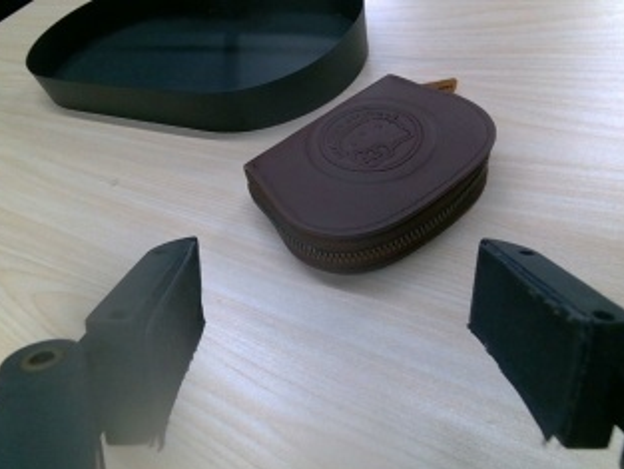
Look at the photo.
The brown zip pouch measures 4.3 inches across.
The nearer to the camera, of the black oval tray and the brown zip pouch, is the brown zip pouch.
